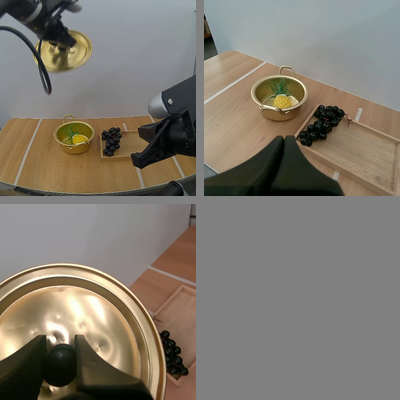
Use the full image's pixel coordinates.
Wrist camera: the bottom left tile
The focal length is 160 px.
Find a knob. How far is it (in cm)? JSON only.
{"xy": [60, 365], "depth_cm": 11.1}
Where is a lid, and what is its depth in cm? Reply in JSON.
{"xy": [107, 327], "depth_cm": 14.2}
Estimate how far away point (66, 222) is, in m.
0.334
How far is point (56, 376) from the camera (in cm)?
11.0
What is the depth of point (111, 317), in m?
0.143
